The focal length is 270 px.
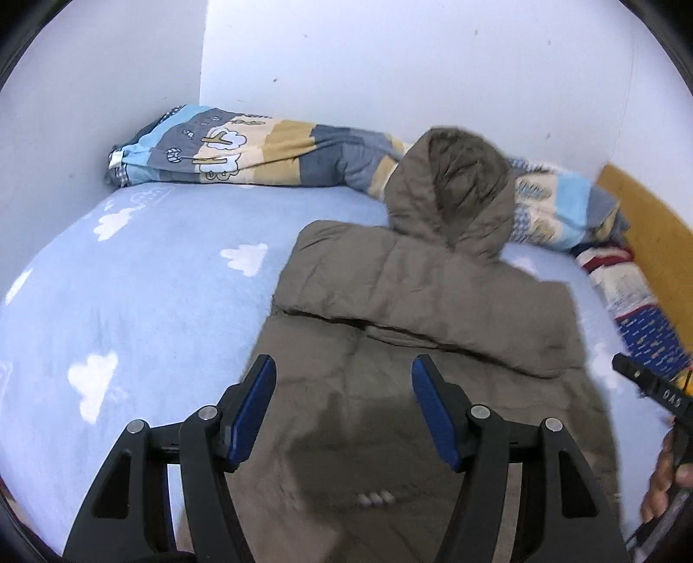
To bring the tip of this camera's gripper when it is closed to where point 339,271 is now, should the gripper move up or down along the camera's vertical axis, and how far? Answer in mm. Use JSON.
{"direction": "up", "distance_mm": 54}

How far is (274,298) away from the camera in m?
0.301

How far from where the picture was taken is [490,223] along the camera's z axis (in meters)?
0.435

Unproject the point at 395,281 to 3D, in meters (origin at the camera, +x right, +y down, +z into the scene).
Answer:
(0.055, -0.008, 0.281)

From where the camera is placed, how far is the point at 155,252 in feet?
1.204

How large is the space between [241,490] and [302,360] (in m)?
0.133

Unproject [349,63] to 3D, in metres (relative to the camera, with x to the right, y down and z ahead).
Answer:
(0.018, -0.844, 0.728)

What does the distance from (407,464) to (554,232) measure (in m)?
0.745

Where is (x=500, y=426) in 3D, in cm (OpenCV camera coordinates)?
(4.7, 4.2, 6.2)

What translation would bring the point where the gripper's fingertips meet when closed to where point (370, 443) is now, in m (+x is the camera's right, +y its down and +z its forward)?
(0.022, 0.095, 0.065)

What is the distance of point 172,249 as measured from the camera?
1.247ft

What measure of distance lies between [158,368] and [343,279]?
23.4 centimetres

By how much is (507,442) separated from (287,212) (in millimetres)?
529

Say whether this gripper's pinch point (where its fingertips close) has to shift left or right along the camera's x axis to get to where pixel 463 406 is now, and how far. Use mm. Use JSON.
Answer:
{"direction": "right", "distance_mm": 40}

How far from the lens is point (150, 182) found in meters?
0.562

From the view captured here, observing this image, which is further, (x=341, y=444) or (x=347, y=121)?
(x=347, y=121)

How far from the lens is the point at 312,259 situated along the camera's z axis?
31.4 centimetres

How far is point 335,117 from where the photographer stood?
0.888 metres

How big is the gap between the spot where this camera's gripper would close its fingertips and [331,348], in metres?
0.130

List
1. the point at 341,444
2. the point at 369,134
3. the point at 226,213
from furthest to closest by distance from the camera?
the point at 369,134, the point at 226,213, the point at 341,444

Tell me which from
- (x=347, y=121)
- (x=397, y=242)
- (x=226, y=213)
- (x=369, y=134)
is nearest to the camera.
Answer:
(x=397, y=242)

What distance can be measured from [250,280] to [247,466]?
251 mm

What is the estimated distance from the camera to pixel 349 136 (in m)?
0.579

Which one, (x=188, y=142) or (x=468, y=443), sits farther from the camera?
(x=188, y=142)

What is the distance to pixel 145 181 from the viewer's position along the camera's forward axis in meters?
0.550

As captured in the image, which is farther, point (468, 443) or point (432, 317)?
point (432, 317)

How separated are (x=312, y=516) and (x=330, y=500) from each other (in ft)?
0.065
